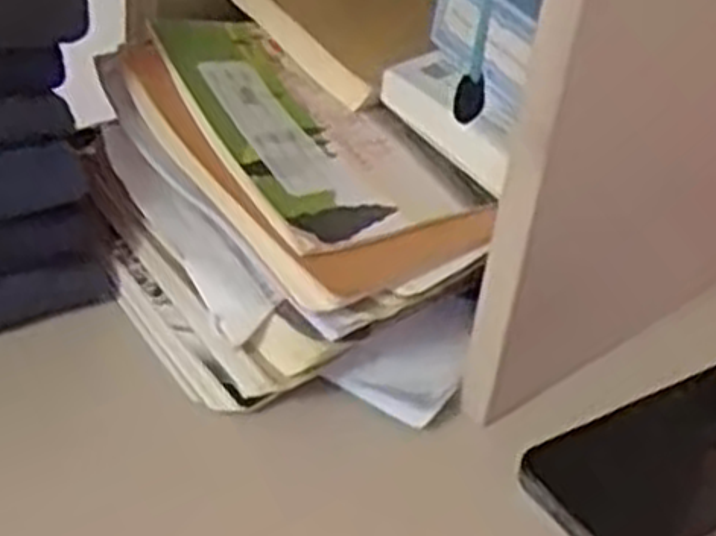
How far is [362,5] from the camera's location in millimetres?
664

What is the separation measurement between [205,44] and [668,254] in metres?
0.296

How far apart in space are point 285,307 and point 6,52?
171 millimetres

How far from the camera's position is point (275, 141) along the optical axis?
0.528 m

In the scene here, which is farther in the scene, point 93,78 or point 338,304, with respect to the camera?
point 93,78

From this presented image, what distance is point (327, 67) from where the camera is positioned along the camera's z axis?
0.670m

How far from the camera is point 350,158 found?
20.65 inches

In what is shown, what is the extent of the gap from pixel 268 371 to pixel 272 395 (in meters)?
0.014

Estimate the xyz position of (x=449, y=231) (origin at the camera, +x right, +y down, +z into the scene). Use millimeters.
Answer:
(41, -17, 508)

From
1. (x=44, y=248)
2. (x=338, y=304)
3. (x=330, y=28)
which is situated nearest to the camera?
(x=338, y=304)

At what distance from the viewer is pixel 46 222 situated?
1.694 feet

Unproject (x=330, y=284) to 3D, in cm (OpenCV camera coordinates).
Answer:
(-1.2, 0.7, 48.7)

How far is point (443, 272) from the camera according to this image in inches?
19.60

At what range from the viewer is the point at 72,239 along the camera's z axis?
1.732ft

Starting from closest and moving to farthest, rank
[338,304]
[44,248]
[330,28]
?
1. [338,304]
2. [44,248]
3. [330,28]

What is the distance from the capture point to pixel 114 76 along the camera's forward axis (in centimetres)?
55.9

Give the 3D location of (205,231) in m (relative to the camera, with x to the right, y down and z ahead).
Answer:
(-0.074, -0.018, 0.540)

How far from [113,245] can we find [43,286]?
39 millimetres

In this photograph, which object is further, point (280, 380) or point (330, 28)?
point (330, 28)

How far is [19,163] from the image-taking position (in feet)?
1.643

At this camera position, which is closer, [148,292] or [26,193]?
[26,193]

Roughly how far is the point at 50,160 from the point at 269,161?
0.102 metres

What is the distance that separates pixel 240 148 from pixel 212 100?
0.042 meters
